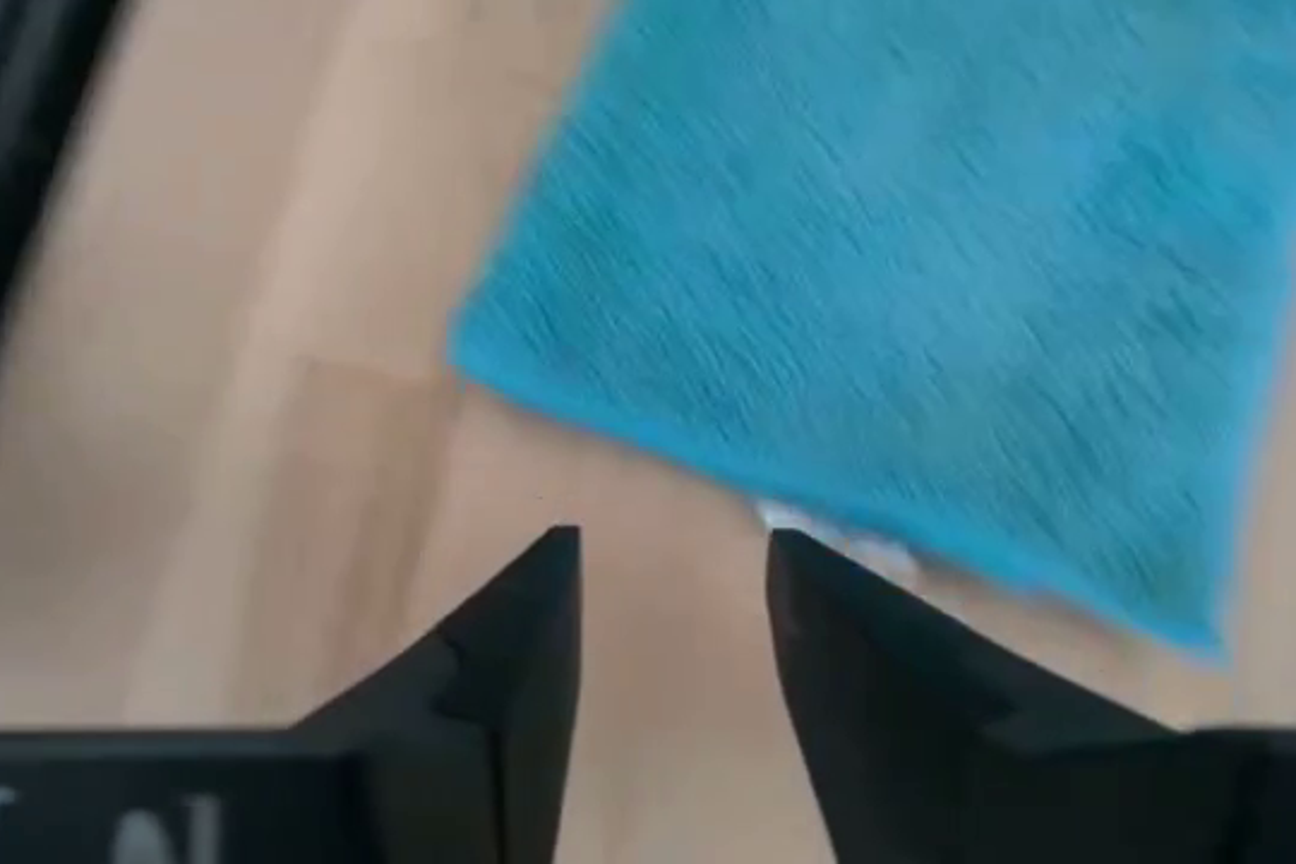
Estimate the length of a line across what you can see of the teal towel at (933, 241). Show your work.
Real size ~ 15.6 cm
Edges: (548, 148), (1283, 326)
Size in pixels = sqrt((1283 - 548)**2 + (326 - 148)**2) = 756 px
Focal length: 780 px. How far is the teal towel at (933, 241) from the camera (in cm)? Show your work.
Distance from the camera = focal length * real size / size in pixels = 780 * 15.6 / 756 = 16.1 cm
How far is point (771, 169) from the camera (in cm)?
16.2
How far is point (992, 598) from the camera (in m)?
0.150
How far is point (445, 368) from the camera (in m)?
0.157
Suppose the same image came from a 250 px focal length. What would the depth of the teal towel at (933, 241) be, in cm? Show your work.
Distance from the camera = focal length * real size / size in pixels = 250 * 15.6 / 756 = 5.2 cm
